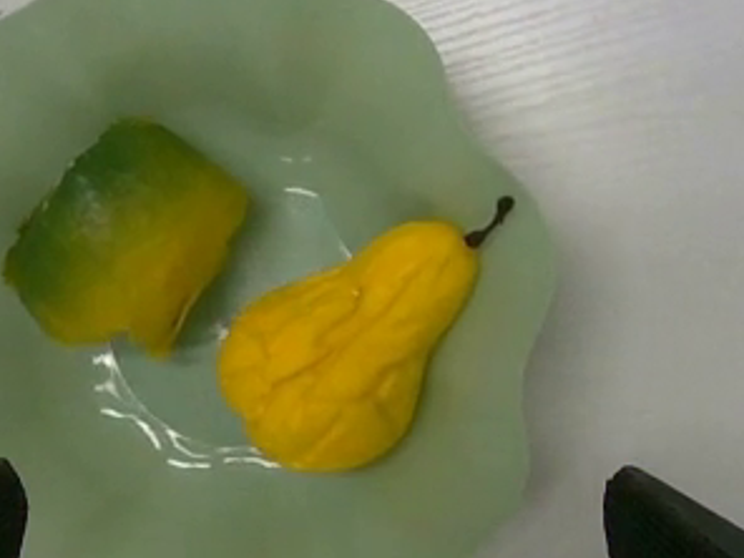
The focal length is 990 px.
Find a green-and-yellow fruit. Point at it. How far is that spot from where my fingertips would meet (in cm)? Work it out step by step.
Where the fingertips would meet: at (310, 481), depth ≈ 14.9 cm
Green-and-yellow fruit: at (119, 250), depth ≈ 30.1 cm
Forward = object depth - fingertip depth = 30.1 - 14.9 = 15.2 cm
Right of the fingertips ≈ -6.5 cm
Down from the fingertips ≈ -5.4 cm
Total distance = sqrt(forward^2 + right^2 + down^2) = sqrt(15.2^2 + (-6.5)^2 + (-5.4)^2) = 17.4 cm
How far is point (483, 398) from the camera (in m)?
0.296
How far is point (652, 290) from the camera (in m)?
0.332
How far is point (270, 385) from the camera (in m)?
0.293
